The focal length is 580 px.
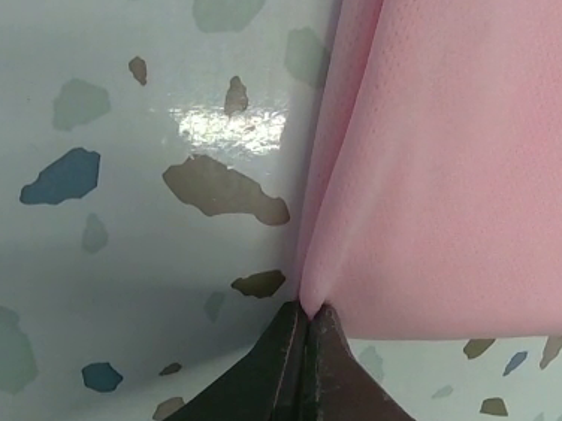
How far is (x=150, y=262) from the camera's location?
0.130 m

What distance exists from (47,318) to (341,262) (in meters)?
0.066

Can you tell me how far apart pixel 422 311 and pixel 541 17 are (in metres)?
0.083

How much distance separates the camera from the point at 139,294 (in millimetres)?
132

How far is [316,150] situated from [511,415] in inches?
5.76

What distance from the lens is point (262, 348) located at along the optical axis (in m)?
0.109

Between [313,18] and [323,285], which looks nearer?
[313,18]

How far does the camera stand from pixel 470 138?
0.143 m

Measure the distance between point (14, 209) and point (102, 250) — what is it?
18 mm

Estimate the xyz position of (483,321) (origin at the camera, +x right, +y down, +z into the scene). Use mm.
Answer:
(61, 34, 170)

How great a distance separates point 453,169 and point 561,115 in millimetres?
36

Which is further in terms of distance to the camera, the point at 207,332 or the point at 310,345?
the point at 207,332

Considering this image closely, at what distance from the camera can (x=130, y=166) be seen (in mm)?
120

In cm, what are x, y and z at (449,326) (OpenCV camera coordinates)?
(4.9, 3.4, 16.6)

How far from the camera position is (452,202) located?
0.488 feet

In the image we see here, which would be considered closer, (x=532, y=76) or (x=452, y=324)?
(x=532, y=76)

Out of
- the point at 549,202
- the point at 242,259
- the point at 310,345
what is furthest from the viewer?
the point at 549,202

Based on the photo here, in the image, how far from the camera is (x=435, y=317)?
0.532 feet

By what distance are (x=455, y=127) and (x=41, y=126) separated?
0.091 metres

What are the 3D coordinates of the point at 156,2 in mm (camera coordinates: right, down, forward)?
(-22, -38, 109)

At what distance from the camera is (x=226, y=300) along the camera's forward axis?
142mm

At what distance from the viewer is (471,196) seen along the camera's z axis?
0.151 metres

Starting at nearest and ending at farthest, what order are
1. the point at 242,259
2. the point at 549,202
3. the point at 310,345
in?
the point at 310,345, the point at 242,259, the point at 549,202
